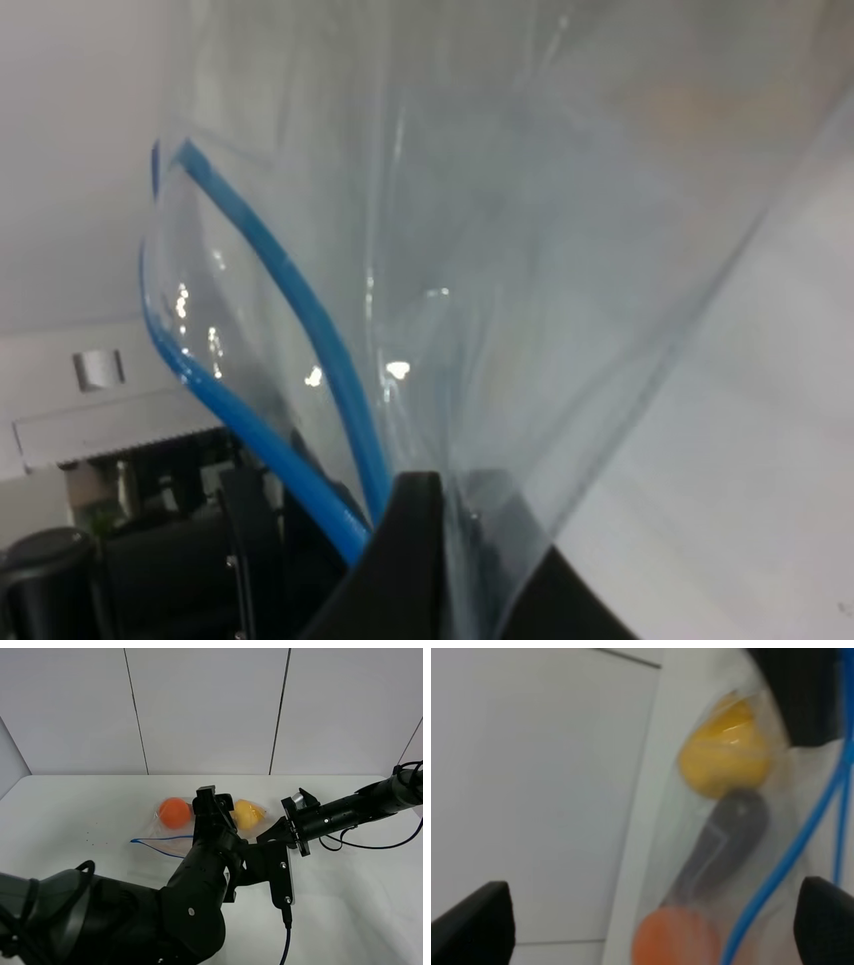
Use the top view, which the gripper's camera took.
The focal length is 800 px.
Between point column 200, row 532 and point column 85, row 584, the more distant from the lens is point column 200, row 532.
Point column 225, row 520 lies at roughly 65.1 centimetres from the camera.
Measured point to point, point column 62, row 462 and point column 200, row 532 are 140.7 centimetres apart.
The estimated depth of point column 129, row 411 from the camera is 190.0 centimetres.
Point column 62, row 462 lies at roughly 188.0 centimetres from the camera.
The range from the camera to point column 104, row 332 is 180.7 centimetres.
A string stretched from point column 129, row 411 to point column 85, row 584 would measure 193.1 centimetres.
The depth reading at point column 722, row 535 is 18.3 centimetres.
